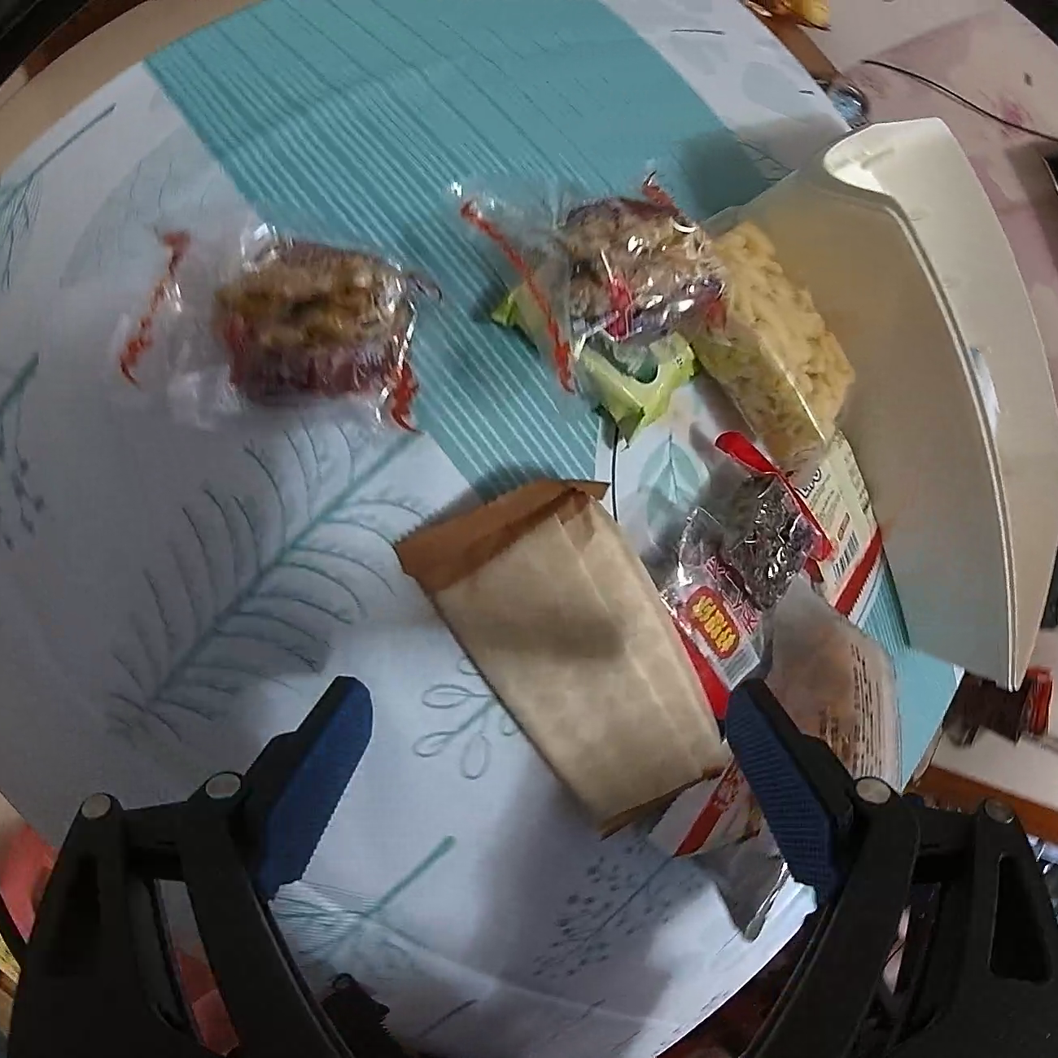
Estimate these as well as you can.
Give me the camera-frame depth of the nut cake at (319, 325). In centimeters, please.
10.5 centimeters

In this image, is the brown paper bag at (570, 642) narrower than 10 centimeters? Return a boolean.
true

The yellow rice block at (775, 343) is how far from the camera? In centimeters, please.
14.9 centimeters

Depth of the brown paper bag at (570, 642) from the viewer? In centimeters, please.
14.7 centimeters

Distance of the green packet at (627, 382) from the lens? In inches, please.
5.8 inches

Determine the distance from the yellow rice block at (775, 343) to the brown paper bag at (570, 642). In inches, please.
4.8 inches

